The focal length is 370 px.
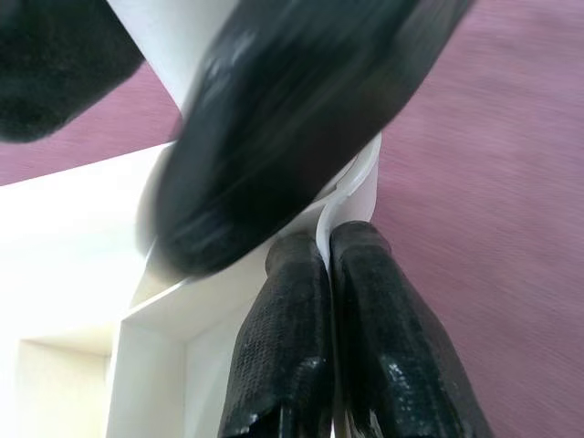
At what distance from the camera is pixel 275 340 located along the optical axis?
5.7 cm

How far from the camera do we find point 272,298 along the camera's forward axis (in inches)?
2.52

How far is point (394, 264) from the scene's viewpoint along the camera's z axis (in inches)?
2.86

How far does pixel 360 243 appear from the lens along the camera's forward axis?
78 millimetres

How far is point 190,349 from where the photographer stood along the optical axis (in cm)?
15.9

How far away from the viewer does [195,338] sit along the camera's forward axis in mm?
161

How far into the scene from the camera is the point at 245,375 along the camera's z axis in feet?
0.18

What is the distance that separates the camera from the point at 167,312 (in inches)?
5.37
